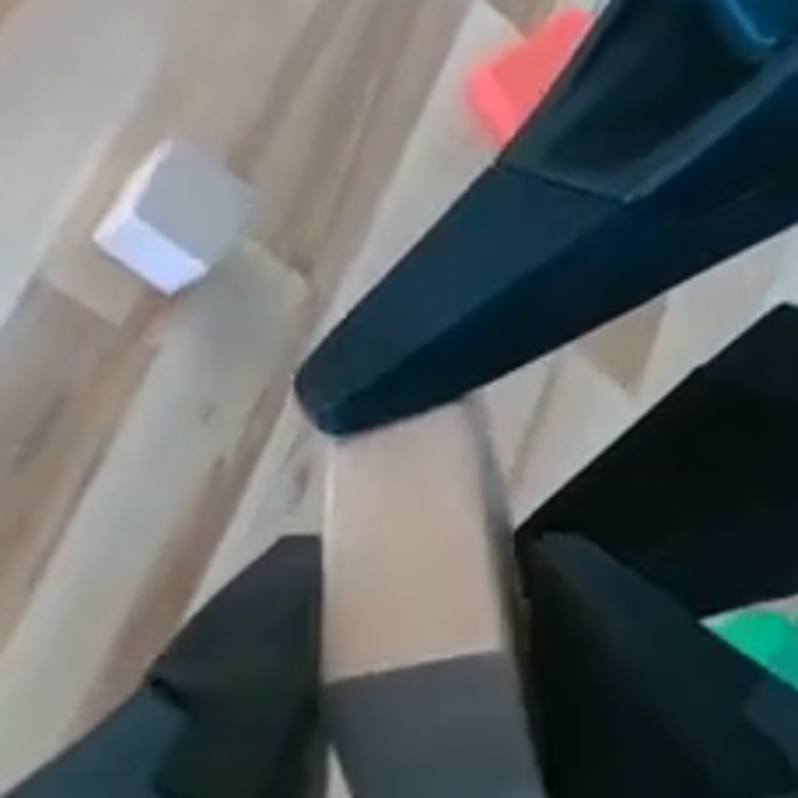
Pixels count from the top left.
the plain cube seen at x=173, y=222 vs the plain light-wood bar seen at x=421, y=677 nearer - the plain light-wood bar
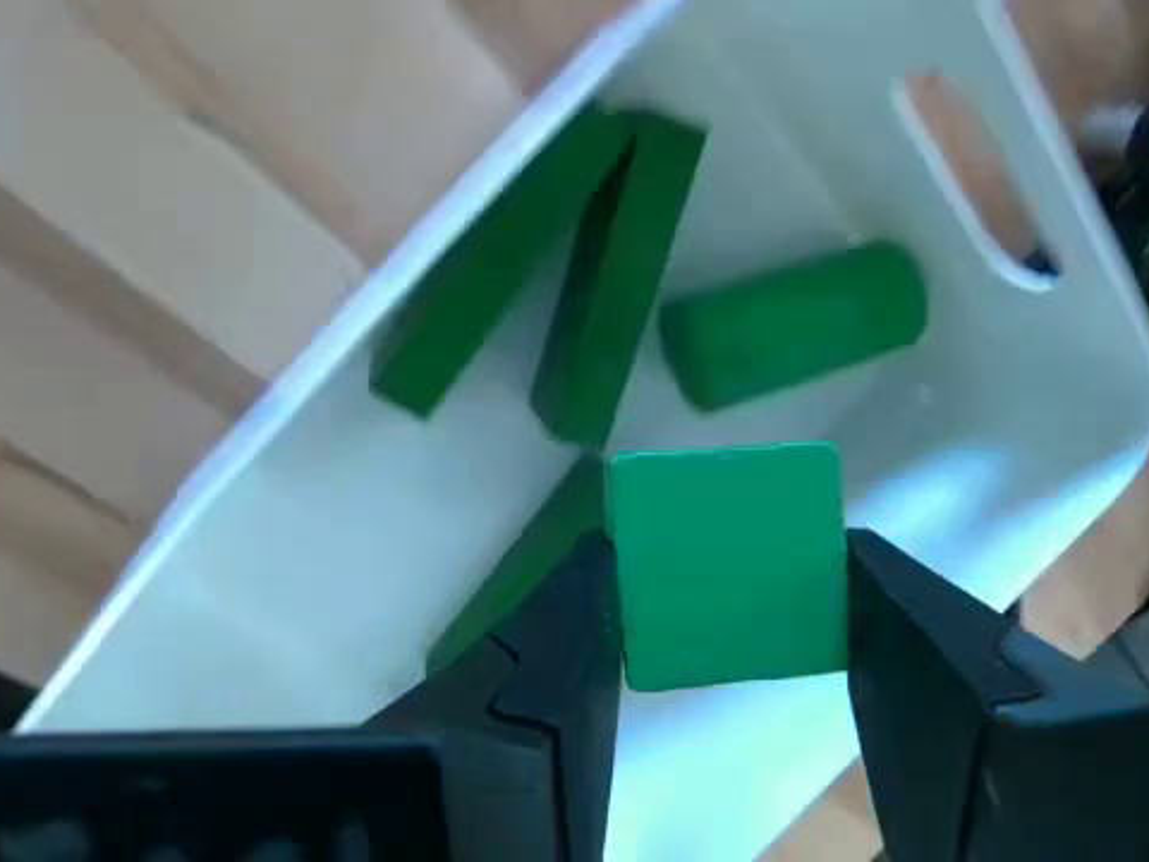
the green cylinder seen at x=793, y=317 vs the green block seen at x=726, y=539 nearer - the green block
